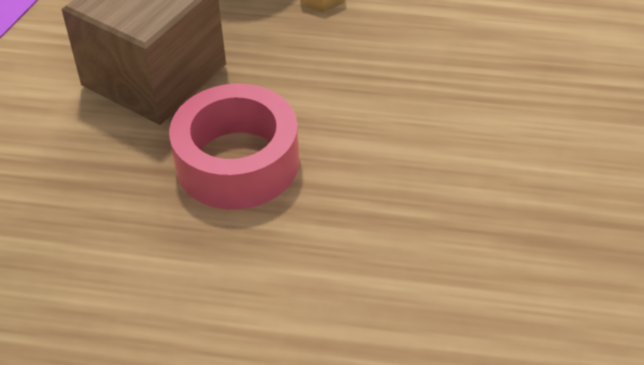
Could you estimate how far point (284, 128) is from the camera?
1.313ft

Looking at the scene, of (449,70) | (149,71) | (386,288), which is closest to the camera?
(386,288)

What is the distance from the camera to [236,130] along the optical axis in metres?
0.425

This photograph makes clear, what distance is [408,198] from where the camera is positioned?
1.316ft

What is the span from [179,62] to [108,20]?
32 millimetres

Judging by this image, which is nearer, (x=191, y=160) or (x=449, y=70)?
(x=191, y=160)

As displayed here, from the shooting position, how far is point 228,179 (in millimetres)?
387

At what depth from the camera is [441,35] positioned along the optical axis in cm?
46.2

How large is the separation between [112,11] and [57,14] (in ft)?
0.251

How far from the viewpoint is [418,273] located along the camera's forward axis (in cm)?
37.8

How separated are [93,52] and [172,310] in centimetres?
11.4

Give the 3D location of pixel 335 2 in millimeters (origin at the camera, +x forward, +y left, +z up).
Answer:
(474, -6, 78)

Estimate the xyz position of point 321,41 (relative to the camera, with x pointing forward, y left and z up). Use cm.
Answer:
(46.1, 0.0, 6.0)

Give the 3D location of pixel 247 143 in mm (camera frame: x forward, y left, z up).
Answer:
(422, 29, 15)

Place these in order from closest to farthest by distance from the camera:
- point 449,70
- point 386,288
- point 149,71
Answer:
point 386,288
point 149,71
point 449,70

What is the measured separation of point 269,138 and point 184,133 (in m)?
0.037

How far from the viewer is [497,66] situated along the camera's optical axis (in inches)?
17.63

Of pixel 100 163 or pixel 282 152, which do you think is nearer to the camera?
pixel 282 152

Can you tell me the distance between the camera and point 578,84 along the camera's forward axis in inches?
17.30

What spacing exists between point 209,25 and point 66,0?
9.2 cm

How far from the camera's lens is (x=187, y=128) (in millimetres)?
401
